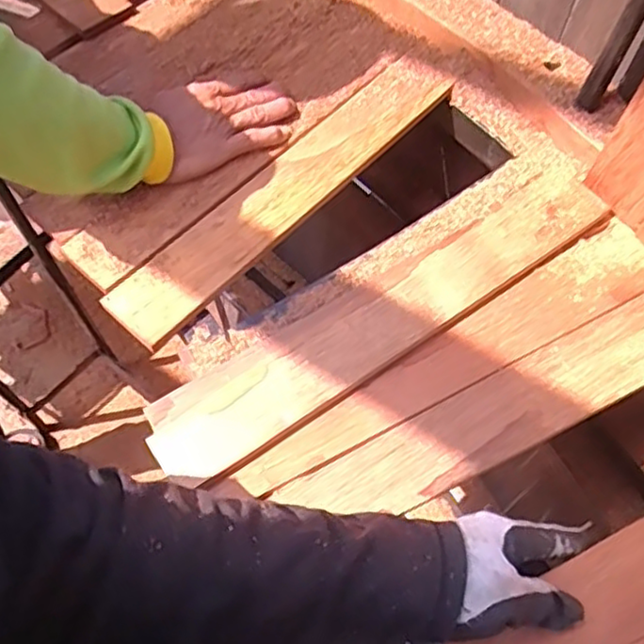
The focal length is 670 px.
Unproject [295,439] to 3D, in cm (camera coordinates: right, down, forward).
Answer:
(-2.0, 8.6, 49.6)

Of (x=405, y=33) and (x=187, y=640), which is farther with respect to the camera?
(x=405, y=33)

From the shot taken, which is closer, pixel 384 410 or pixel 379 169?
pixel 384 410

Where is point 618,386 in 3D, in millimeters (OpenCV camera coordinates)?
(224, 49, 511)

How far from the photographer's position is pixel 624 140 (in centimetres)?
55.7

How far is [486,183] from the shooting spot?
632 mm

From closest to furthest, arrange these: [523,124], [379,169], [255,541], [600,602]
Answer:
[255,541] → [600,602] → [523,124] → [379,169]

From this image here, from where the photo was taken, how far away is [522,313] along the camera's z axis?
1.793 feet

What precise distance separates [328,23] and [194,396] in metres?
0.45

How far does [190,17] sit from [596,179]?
0.46 m

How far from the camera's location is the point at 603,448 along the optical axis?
27.58 inches

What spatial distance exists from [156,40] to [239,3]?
102mm

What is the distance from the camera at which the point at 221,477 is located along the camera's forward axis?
1.558ft

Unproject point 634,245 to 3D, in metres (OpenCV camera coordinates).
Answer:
(0.267, -0.066, 0.578)

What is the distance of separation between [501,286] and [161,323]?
0.28 metres

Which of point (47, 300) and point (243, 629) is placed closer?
point (243, 629)

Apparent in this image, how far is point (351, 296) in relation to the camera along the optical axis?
0.55 metres

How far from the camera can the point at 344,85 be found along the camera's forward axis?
68.0 centimetres

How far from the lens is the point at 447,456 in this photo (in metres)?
0.49

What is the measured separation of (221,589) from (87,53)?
0.59 meters

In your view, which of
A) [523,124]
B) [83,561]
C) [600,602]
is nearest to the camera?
[83,561]

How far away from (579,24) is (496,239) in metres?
0.24

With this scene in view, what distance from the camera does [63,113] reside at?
49.4 centimetres
